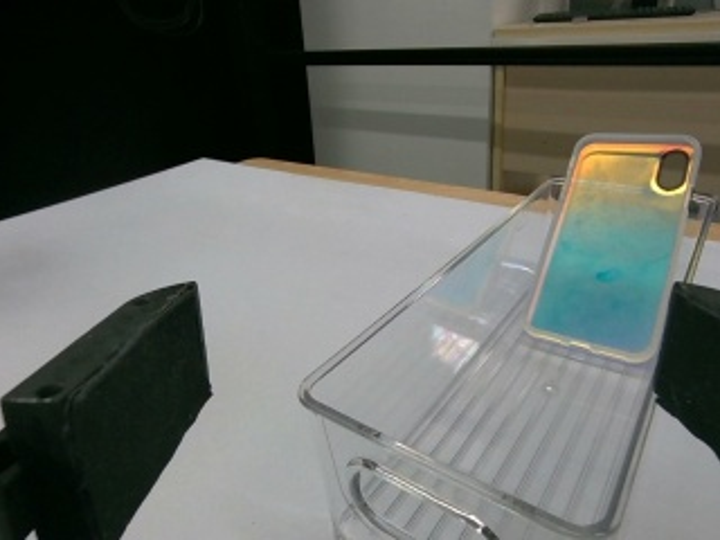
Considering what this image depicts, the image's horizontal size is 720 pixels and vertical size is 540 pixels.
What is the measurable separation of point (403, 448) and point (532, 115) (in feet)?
4.943

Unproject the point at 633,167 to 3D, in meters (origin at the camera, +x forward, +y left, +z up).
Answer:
(0.302, -0.175, 0.066)

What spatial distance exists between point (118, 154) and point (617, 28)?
1.432 m

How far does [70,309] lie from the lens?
0.374m

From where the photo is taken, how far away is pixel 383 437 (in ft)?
0.478

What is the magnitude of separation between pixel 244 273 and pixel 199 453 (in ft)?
0.616

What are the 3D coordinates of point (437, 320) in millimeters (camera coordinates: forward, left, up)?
(241, -39, -25)

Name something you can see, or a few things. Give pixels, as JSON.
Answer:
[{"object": "long clear plastic bin", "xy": [361, 390]}]

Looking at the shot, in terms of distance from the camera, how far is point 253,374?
286mm

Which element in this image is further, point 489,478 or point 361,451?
point 489,478

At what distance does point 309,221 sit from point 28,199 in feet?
3.911

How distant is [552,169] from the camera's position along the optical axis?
4.896 ft

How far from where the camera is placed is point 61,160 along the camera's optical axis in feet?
4.531

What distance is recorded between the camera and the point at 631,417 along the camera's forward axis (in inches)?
8.94

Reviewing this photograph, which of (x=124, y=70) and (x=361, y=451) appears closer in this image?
(x=361, y=451)

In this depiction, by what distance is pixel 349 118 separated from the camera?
1851mm

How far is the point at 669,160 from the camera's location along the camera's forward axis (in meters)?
0.294

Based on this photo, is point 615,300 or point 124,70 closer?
point 615,300
